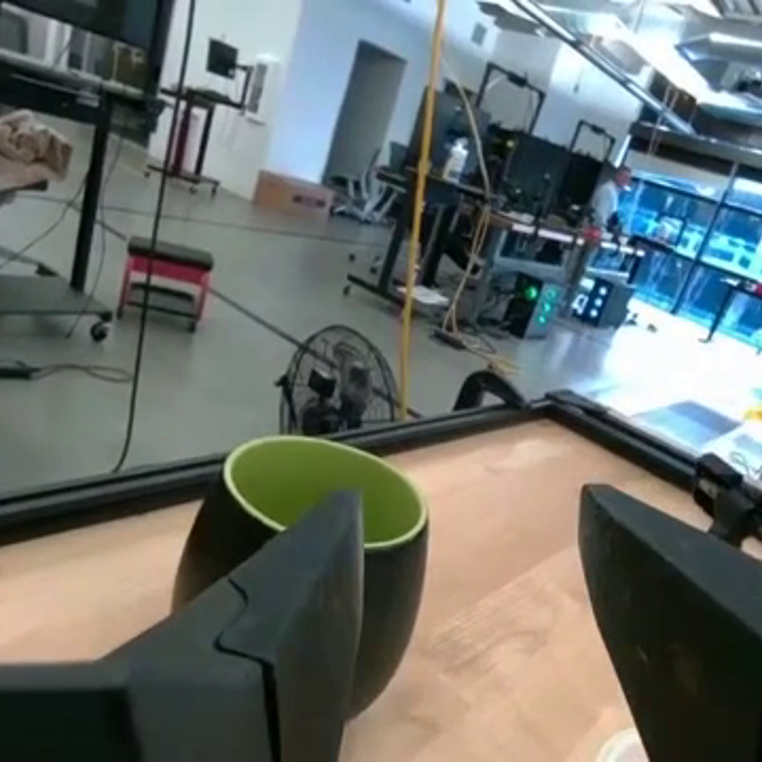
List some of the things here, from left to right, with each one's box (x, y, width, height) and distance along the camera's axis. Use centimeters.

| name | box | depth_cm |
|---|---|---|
| red step stool | [116, 237, 98, 93] | 325.1 |
| black and green cup | [174, 436, 254, 279] | 29.9 |
| computer monitor | [205, 40, 34, 38] | 491.5 |
| cardboard box | [254, 171, 80, 49] | 571.2 |
| black fan | [277, 326, 121, 110] | 193.0 |
| black standing desk | [347, 167, 140, 136] | 450.8 |
| black computer tower | [504, 273, 59, 66] | 477.8 |
| black computer tower | [572, 277, 63, 51] | 494.1 |

